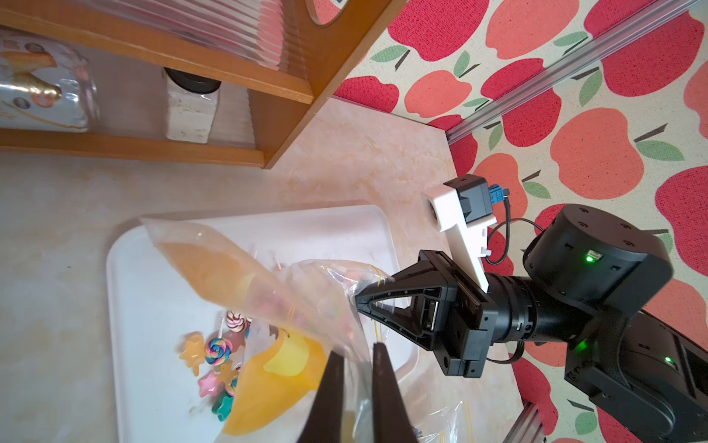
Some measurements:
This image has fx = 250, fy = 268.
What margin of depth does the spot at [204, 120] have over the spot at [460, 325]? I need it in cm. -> Approximately 5.9 cm.
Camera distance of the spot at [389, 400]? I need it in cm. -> Approximately 6.8 cm.
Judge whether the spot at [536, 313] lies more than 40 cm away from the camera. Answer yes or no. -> No.
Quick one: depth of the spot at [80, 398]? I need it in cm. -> Approximately 20.2 cm.
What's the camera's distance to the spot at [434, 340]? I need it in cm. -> Approximately 20.9 cm.
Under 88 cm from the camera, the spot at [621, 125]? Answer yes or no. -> Yes.
